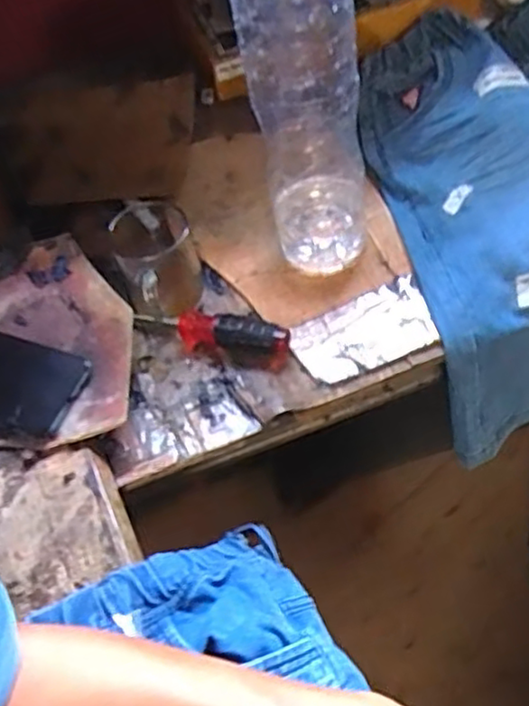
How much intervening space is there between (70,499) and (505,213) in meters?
0.456

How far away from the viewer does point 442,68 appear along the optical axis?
28.05 inches

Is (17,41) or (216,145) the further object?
(17,41)

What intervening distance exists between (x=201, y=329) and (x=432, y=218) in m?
0.251

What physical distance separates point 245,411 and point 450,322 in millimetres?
198

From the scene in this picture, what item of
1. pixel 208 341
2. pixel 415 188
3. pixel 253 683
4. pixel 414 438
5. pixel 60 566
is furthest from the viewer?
pixel 414 438

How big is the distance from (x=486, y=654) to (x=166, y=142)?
1.053 meters

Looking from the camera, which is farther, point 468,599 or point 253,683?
point 468,599

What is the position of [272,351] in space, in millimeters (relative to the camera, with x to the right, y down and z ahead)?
(7, -1, 594)

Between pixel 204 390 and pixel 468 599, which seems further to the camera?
pixel 468 599

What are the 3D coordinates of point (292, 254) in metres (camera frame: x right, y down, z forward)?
(0.029, -0.097, 0.661)

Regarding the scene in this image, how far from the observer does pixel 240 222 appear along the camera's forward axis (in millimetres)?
713

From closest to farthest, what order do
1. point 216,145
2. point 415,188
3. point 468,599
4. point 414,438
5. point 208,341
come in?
point 208,341
point 415,188
point 216,145
point 468,599
point 414,438

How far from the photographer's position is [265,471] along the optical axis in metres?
1.465

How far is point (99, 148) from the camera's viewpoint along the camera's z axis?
81.5 centimetres

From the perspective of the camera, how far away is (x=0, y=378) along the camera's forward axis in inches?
22.09

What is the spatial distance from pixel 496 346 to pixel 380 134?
28.2 cm

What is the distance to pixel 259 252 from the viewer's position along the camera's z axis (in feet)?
2.244

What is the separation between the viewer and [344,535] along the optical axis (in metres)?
1.407

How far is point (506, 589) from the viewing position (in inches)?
50.08

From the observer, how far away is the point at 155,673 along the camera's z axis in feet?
1.198

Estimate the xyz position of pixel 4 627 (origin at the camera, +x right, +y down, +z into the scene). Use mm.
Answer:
(-142, 151, 371)

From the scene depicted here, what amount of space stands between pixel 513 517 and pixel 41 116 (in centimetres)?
111.1
